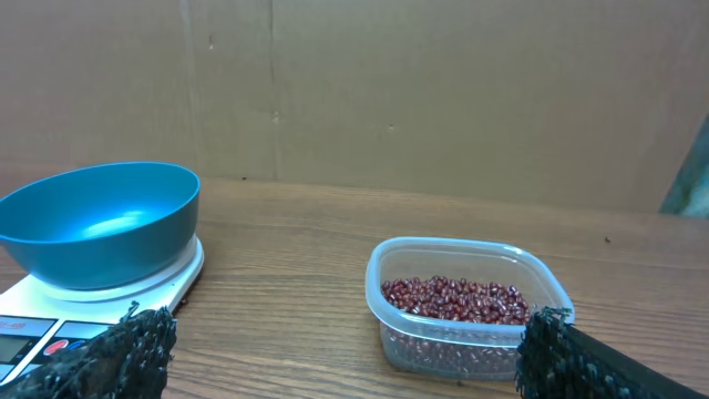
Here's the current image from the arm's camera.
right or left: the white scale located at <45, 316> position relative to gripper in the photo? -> Left
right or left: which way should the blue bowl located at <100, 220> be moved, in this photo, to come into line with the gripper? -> Right
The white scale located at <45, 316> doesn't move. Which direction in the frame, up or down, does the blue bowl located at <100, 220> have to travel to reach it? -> Down
